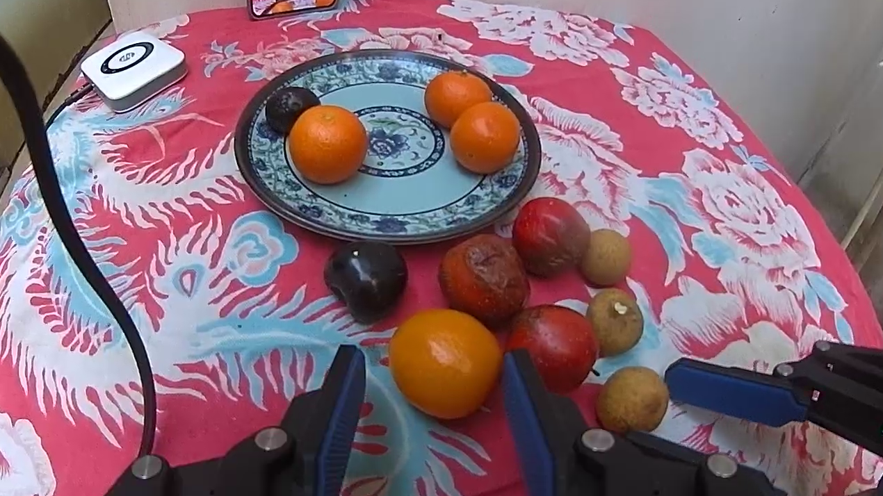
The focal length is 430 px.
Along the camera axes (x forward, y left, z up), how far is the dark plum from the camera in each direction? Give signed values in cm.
(14.0, 2.1, -1.0)
